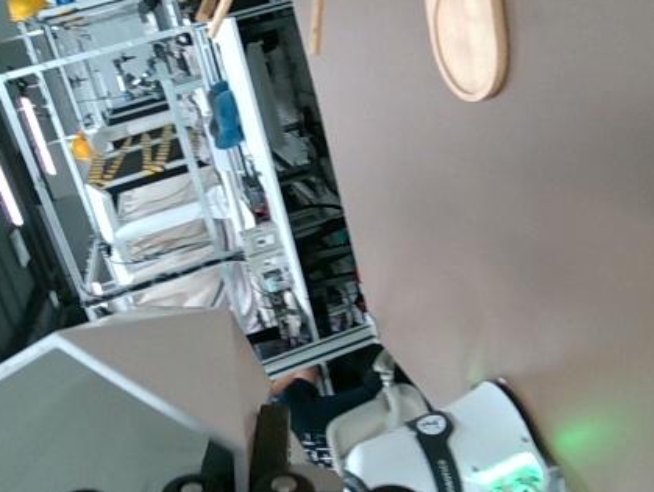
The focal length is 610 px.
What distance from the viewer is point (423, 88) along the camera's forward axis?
80.2 cm

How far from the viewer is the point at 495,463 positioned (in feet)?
2.68

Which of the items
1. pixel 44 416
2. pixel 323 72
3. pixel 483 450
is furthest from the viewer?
pixel 323 72

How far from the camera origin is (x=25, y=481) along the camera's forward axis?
17.8cm

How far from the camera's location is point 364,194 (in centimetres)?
124.6

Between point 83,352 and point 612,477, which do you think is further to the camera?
point 612,477

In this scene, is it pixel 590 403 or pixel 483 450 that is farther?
pixel 483 450

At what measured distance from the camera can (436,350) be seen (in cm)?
113.3

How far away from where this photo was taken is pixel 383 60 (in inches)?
35.71

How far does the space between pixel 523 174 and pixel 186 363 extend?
538mm

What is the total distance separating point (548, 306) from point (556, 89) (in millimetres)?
255

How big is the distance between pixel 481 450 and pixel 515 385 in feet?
0.33

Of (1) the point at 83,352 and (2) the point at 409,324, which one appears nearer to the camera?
(1) the point at 83,352

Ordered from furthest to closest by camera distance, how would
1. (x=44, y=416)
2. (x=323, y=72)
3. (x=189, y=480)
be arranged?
(x=323, y=72)
(x=44, y=416)
(x=189, y=480)

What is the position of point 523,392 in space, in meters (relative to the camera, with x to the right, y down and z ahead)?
(0.261, 0.195, 0.829)

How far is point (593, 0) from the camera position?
0.46 metres

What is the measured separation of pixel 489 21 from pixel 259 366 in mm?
479

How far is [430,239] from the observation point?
0.97 meters

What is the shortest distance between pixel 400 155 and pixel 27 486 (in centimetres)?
84.6

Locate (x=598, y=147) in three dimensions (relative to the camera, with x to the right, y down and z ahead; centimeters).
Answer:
(22.6, -8.3, 51.3)

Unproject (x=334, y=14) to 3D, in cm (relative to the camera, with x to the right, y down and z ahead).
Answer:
(1.3, -40.6, 104.2)

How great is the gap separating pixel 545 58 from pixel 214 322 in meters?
0.45

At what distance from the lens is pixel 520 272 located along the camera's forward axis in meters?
0.72
